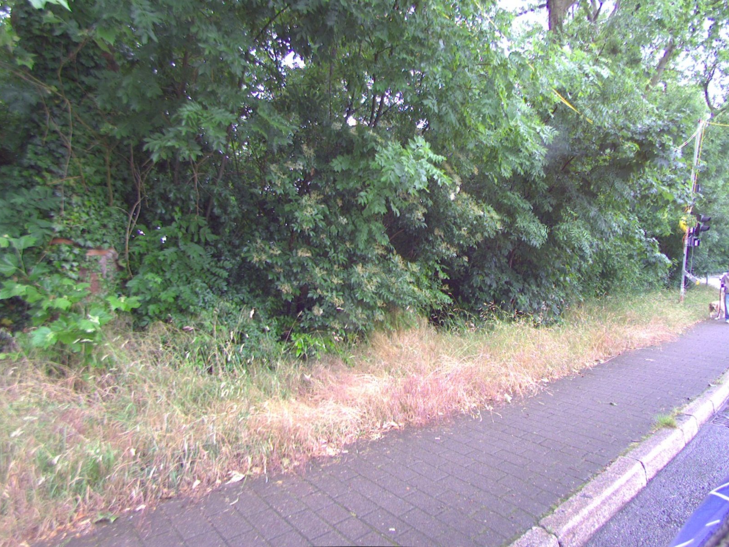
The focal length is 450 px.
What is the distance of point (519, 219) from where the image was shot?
6612mm

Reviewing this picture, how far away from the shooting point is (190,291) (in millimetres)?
4402

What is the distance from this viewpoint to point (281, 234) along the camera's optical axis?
4.76 metres

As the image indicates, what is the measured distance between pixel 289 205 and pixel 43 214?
2.10 meters

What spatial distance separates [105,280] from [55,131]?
1.26 m

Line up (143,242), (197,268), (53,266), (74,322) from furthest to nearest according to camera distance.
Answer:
1. (197,268)
2. (143,242)
3. (53,266)
4. (74,322)

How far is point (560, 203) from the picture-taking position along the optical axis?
315 inches

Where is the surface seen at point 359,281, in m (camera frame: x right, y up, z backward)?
(-0.05, -0.08, -4.79)

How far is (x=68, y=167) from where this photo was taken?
381 centimetres

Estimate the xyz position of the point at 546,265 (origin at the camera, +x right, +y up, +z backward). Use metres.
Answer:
(3.61, 0.16, -8.98)

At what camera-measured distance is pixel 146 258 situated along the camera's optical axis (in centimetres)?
415

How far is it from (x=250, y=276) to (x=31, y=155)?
2.19m

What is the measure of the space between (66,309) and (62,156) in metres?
1.35

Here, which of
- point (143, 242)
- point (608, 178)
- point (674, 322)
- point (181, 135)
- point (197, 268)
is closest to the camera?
point (181, 135)

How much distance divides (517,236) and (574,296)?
3.79 metres

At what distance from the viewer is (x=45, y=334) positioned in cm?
297

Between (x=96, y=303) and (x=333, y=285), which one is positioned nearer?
(x=96, y=303)

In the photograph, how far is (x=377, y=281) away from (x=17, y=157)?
11.9 ft

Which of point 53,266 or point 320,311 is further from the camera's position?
point 320,311

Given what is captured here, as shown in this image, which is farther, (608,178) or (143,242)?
(608,178)

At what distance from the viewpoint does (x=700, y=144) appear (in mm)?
15831

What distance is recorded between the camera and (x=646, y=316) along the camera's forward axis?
9.83 metres

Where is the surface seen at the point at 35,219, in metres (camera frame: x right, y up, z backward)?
(-2.65, 0.42, -3.62)
